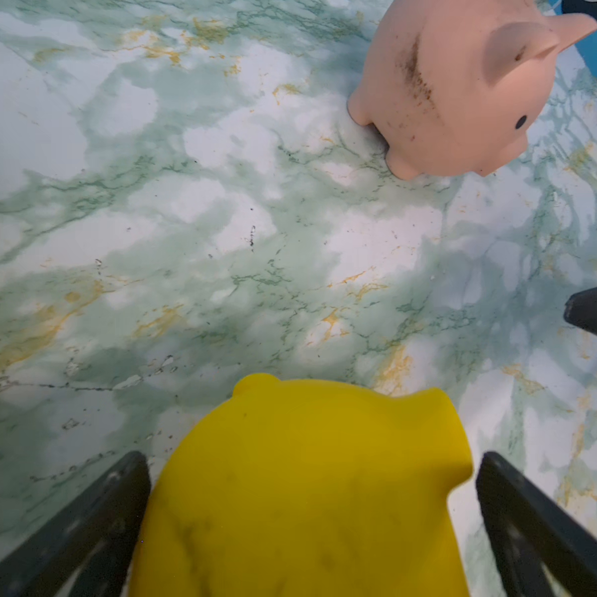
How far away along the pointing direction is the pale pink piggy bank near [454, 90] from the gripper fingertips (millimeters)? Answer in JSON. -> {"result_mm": 144}
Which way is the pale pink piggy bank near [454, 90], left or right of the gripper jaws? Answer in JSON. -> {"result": "right"}
